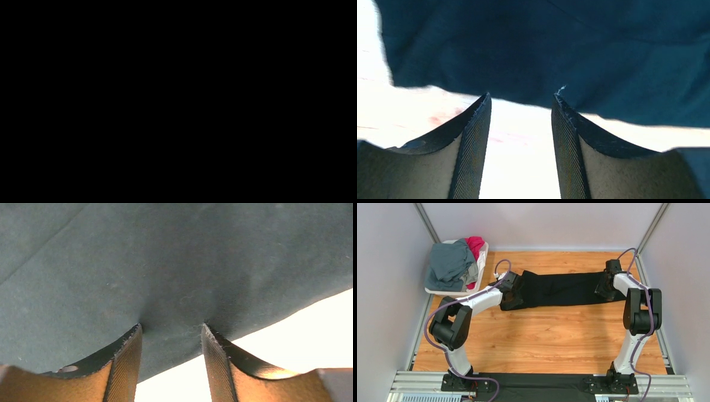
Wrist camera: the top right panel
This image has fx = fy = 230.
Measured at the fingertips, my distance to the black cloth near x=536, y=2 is 6.9 cm.
